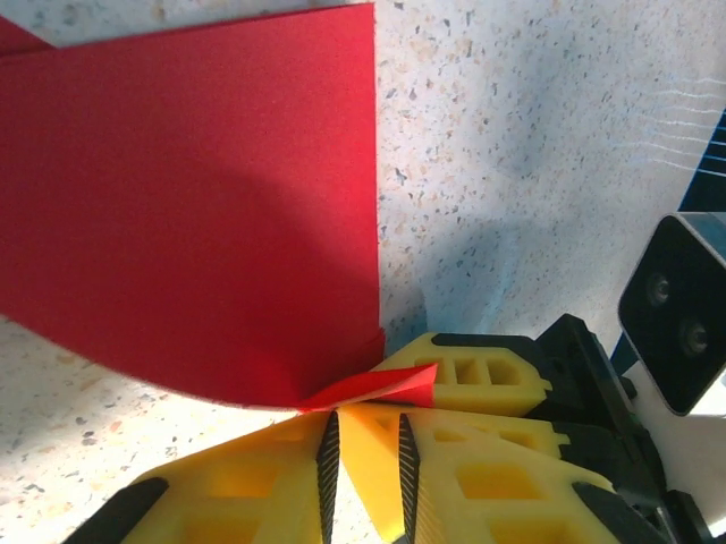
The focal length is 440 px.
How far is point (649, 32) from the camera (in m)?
0.237
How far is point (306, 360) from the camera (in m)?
0.126
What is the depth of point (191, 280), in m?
0.090
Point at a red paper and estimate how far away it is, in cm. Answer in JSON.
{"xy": [187, 184], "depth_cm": 8.2}
